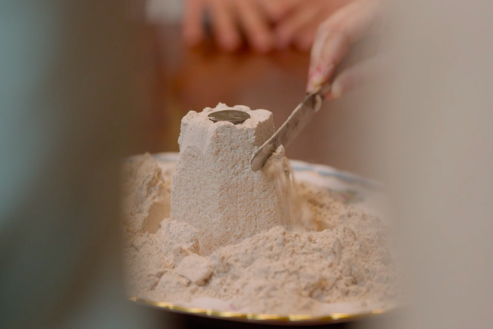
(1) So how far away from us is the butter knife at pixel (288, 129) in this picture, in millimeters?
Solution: Around 423 mm.
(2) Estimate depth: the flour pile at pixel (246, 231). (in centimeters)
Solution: The camera is 40.6 cm from the flour pile at pixel (246, 231).
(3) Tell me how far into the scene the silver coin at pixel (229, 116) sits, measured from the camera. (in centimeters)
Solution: The silver coin at pixel (229, 116) sits about 40.7 cm away.
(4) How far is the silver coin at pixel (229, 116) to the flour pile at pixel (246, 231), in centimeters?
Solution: About 6.6 cm apart.
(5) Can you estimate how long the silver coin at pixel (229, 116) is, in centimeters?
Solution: Roughly 2.4 cm at its longest.
